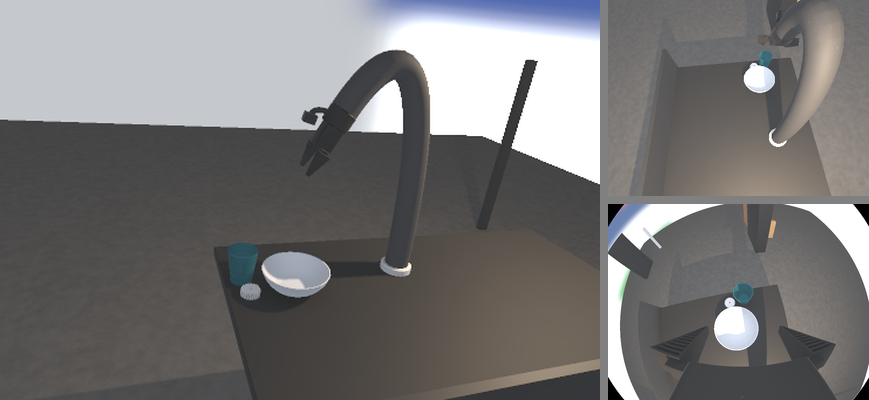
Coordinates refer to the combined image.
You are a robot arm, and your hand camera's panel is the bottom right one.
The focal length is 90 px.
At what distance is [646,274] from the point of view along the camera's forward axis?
1473 millimetres

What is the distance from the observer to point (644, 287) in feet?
4.83

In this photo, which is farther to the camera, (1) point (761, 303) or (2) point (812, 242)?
(2) point (812, 242)

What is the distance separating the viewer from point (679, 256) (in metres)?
1.53

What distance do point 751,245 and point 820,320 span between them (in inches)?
66.07

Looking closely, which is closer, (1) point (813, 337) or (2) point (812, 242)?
(1) point (813, 337)

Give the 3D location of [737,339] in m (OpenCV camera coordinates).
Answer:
(-0.005, 0.166, 0.396)

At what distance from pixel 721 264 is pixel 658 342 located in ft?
4.23

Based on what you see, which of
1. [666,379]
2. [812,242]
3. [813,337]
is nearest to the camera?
[813,337]

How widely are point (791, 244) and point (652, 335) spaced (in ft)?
7.56

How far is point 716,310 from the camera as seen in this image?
17.51 inches

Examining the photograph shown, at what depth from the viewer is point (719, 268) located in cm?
134.7

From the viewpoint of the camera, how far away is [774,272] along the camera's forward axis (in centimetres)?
126.0

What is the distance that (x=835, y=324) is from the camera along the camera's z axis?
955 mm

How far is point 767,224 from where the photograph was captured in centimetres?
84.5

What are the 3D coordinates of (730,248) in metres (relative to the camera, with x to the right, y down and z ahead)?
(-0.133, -0.926, 1.444)

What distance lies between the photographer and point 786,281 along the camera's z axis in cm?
121.0

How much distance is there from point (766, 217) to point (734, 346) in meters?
1.28

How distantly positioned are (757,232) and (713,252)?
0.84 m

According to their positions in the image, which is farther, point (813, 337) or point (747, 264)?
point (747, 264)

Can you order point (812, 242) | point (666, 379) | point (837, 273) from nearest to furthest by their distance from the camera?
point (666, 379) < point (837, 273) < point (812, 242)

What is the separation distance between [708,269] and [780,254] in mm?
1214

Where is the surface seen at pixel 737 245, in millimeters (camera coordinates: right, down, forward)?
(-7, -1014, 1457)
